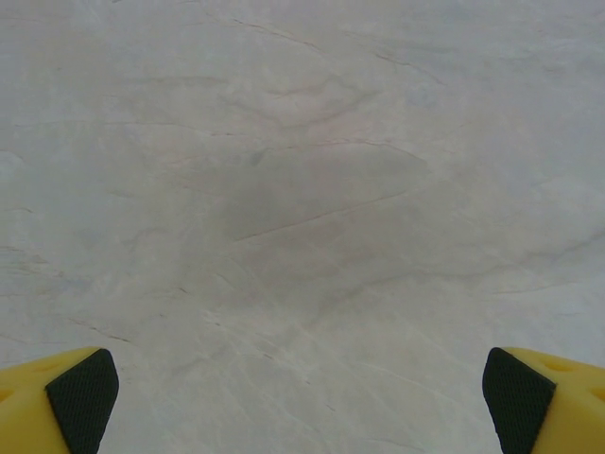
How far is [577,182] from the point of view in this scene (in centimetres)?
20.1

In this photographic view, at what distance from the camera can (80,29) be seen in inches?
10.78

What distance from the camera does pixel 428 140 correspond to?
0.716ft

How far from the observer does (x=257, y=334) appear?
0.642 feet

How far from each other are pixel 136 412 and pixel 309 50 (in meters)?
0.239

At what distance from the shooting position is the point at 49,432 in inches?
2.96

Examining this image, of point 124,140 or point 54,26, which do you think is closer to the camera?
point 124,140

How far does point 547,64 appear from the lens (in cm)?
22.4

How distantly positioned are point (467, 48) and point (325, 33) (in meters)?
0.092

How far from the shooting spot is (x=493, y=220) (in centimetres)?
20.0

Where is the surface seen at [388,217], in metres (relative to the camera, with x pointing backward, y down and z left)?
(-0.207, -0.006, -0.051)

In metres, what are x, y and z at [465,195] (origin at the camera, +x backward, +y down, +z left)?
(-0.206, -0.018, -0.094)

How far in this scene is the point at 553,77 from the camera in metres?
0.221

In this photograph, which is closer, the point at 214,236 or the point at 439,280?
the point at 439,280

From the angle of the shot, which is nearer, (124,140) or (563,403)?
(563,403)

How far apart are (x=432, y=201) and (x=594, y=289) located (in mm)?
90

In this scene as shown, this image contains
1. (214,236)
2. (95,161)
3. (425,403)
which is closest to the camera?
(425,403)

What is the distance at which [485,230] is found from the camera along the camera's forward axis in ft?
0.654

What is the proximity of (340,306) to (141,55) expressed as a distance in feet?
0.724

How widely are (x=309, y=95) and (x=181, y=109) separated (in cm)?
8.4

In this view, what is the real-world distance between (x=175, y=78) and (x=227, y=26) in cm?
5.3

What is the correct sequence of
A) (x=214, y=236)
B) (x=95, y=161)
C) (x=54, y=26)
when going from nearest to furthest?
(x=214, y=236) → (x=95, y=161) → (x=54, y=26)

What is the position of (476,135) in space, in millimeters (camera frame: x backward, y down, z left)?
(-216, -54, -105)
